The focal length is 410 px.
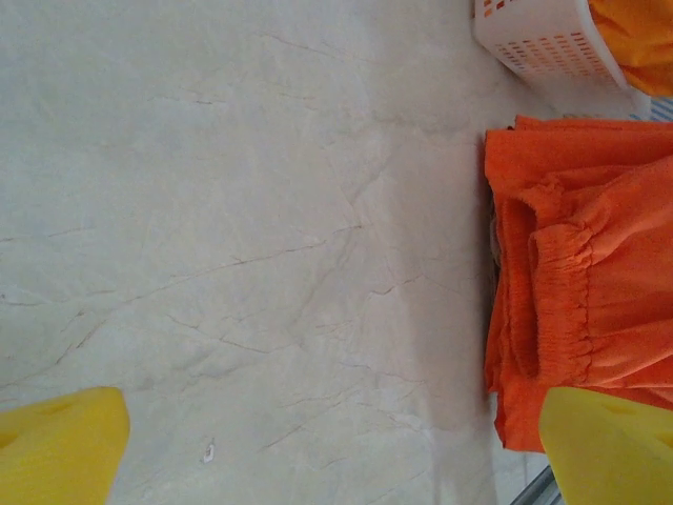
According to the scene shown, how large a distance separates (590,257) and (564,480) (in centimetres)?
29.7

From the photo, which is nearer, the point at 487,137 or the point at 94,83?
the point at 94,83

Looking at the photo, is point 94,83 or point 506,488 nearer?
point 94,83

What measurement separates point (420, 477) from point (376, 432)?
0.07 meters

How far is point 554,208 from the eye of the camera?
34.9 centimetres

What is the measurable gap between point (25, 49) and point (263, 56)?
0.11 m

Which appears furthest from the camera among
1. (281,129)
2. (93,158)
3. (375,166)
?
(375,166)

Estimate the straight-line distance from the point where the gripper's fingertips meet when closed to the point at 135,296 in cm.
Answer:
11.7

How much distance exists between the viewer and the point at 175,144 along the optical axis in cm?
18.7

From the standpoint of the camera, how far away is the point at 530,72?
45.1 cm

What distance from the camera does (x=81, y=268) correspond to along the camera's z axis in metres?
0.16

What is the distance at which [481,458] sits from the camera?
15.34 inches

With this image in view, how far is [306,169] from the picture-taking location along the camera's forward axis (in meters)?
0.24

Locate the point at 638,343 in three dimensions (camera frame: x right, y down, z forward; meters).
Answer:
(0.235, 0.068, 0.312)

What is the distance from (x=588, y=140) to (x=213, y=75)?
1.052ft

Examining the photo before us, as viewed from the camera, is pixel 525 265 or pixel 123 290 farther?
pixel 525 265

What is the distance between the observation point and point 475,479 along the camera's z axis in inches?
15.00

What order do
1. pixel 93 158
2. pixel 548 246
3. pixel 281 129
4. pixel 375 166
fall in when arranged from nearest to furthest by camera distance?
1. pixel 93 158
2. pixel 281 129
3. pixel 375 166
4. pixel 548 246

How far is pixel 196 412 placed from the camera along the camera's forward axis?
0.19 m

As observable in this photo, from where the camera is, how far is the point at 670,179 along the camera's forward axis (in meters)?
0.31

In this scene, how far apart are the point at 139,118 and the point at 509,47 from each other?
1.223ft

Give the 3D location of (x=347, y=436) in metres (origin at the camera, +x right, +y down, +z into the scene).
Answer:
(0.011, 0.115, 0.261)

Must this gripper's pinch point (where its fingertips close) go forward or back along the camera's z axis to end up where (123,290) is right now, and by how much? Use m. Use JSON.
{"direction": "forward", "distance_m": 0.077}

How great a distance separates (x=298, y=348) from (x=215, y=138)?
4.78 inches

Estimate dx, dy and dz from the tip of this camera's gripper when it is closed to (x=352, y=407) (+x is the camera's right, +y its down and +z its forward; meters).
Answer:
(0.014, 0.064, 0.173)

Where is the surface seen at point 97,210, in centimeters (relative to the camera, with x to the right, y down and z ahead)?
(-9.3, -1.7, 16.3)

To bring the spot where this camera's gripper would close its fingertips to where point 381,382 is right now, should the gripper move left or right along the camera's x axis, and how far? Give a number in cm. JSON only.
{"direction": "right", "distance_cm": 3.5}
